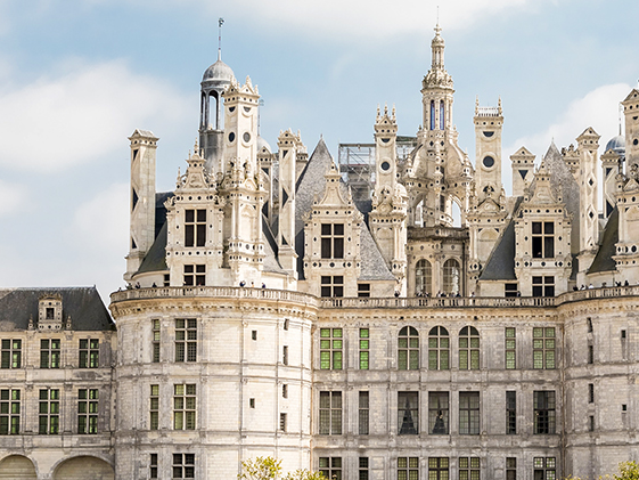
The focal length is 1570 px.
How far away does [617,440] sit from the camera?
242 ft

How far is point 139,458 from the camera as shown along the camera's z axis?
76.0 meters

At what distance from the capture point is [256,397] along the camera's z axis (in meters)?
75.9

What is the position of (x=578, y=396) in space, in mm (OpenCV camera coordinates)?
(12735, 7693, 76567)

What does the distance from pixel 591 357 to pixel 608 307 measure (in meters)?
2.70

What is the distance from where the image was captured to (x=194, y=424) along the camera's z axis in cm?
7565

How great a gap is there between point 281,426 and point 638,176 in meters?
21.2

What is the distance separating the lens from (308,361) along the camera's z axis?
79789 millimetres

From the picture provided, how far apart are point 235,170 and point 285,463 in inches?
570

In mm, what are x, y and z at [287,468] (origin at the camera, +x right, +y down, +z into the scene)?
(-1536, 11072, 76286)

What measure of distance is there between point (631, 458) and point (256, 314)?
63.1ft

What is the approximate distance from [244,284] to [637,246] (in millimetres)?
19120

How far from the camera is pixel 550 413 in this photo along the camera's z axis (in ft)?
259

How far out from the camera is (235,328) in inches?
2989

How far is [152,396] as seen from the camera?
251 feet

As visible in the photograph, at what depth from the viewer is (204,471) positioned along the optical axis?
245 ft

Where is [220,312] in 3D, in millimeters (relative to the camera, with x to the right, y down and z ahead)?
(-4715, 3515, 75824)
